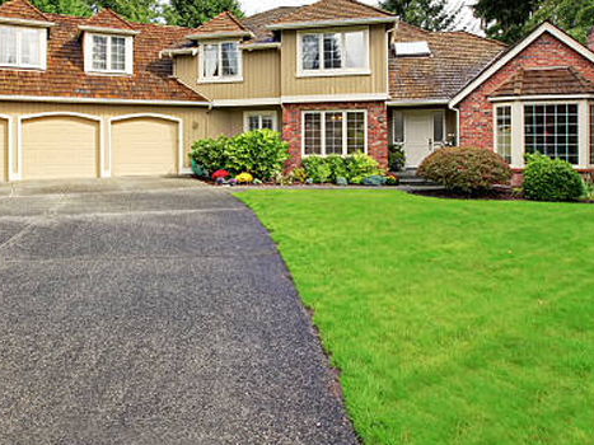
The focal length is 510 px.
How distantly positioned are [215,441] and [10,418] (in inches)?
52.2

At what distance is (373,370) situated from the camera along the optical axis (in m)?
3.82

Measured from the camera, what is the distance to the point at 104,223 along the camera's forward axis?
9.18 m

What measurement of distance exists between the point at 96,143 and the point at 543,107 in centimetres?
1570

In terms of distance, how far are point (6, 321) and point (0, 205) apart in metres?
7.81

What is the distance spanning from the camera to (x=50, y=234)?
8.21 m

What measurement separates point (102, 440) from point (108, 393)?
57cm

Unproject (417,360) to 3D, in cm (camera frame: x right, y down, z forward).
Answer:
(92, 106, 400)

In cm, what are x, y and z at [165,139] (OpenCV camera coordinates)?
(-520, -330, 2000)

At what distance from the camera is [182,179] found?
17902 mm

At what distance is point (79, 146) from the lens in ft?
61.3

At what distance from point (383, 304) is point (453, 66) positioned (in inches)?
742

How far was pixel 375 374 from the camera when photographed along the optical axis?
377 cm

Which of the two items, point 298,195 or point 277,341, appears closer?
point 277,341

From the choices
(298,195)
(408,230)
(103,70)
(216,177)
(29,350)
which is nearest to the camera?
(29,350)

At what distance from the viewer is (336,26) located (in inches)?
744

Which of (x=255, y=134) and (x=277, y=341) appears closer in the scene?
(x=277, y=341)

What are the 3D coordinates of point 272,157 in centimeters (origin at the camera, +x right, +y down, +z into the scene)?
(-85, -225, 1759)

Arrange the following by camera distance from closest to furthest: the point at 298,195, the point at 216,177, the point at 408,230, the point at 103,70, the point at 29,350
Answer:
1. the point at 29,350
2. the point at 408,230
3. the point at 298,195
4. the point at 216,177
5. the point at 103,70

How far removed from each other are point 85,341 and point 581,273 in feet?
18.6

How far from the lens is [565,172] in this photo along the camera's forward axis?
13.7 meters

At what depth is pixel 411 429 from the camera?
10.1 feet

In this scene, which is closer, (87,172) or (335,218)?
(335,218)
